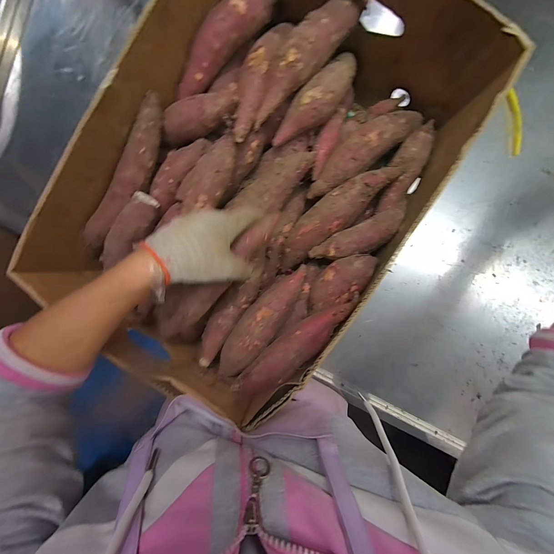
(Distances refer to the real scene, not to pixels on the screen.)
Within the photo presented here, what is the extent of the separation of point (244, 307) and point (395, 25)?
413 mm

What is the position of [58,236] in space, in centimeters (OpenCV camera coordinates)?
(-28.4, -5.3, 33.9)

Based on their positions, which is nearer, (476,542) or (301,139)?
(476,542)

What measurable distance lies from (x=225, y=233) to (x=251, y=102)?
203 millimetres

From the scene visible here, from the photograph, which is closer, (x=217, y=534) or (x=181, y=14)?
(x=217, y=534)

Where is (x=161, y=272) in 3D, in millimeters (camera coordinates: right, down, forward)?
(-108, -4, 243)

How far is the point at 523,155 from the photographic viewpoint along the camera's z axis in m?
0.439

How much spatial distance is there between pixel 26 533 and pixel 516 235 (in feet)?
2.293

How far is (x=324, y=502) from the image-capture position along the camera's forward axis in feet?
0.609

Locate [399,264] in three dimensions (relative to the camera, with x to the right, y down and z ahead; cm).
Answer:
(22.6, -2.3, 48.1)

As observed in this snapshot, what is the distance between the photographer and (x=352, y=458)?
233 mm

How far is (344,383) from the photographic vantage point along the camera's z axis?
0.504m

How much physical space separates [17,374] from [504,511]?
424mm

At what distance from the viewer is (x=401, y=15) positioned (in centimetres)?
31.0

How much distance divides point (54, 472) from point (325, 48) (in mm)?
525

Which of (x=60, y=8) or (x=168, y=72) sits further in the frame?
(x=60, y=8)

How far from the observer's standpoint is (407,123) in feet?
1.229

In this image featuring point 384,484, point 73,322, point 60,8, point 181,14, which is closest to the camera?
point 384,484

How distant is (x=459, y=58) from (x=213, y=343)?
0.468 m

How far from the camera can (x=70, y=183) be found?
31.6cm

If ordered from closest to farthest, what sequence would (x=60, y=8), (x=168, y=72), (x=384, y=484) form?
(x=384, y=484) < (x=168, y=72) < (x=60, y=8)

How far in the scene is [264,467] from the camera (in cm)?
19.2

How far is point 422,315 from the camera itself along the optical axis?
488 mm
